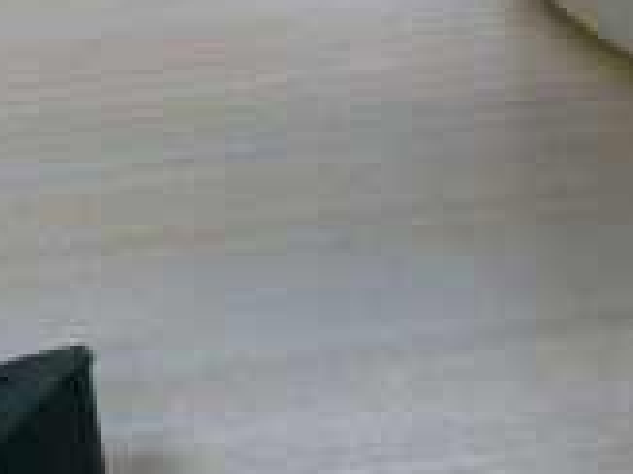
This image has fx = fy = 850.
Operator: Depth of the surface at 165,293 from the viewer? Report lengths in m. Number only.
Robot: 0.115
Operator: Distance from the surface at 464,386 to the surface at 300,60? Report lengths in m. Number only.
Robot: 0.058
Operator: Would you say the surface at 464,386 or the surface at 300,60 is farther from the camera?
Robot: surface at 300,60
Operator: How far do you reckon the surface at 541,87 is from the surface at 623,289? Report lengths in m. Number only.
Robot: 0.035
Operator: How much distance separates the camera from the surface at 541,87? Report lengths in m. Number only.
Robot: 0.126
